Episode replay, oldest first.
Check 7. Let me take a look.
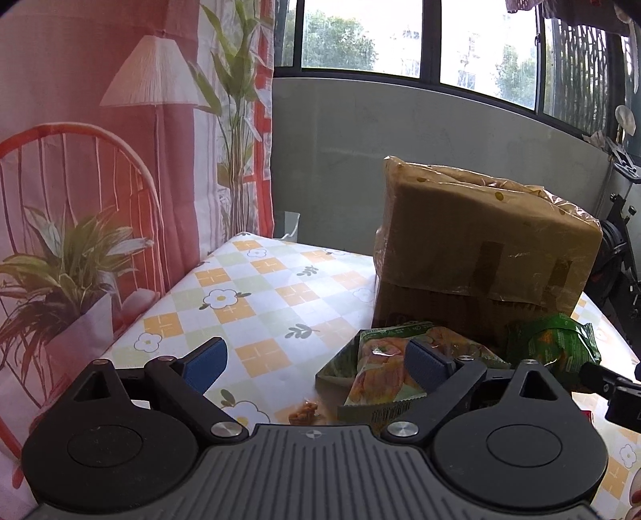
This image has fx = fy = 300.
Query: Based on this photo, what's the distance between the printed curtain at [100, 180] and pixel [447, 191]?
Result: 16.8 in
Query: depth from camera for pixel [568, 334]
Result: 8.6 in
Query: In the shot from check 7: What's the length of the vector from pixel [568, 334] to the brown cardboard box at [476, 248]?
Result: 5.6 in
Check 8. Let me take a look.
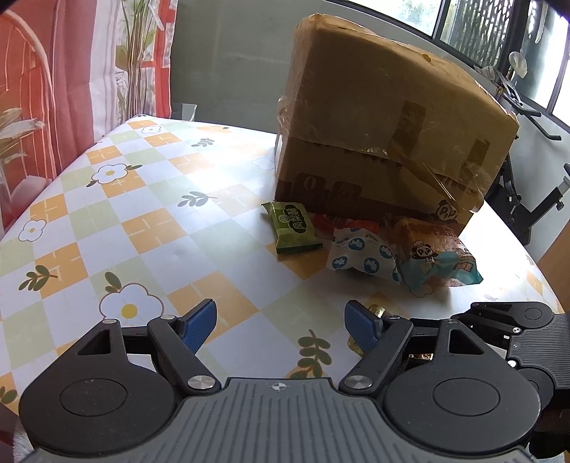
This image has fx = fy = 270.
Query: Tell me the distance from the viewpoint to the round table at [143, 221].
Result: 10.3 in
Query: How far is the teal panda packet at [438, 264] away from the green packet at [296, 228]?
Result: 6.3 in
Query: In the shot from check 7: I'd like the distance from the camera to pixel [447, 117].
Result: 50.4 in
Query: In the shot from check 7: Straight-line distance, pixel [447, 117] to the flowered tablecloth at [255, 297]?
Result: 54.7 in
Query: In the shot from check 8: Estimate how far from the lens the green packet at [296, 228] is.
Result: 10.8 in
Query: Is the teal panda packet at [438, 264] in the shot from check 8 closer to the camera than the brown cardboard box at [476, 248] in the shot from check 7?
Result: Yep
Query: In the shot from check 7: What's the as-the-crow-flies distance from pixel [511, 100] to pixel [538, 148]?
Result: 12.8 in
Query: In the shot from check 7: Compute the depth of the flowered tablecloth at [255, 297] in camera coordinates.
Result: 18.6 in
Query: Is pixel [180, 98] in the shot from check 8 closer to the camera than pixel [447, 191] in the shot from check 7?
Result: Nope
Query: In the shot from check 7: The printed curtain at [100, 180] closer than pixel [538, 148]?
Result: Yep
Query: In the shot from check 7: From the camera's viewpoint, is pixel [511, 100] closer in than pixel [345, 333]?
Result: Nope
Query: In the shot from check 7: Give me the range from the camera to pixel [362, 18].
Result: 46.7 in
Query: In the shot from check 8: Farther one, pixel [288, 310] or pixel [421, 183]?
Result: Pixel [421, 183]
